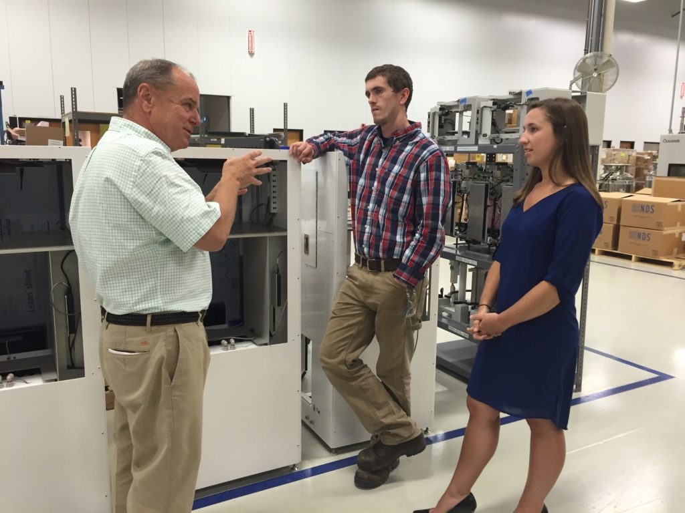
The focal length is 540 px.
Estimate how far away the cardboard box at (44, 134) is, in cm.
227.0
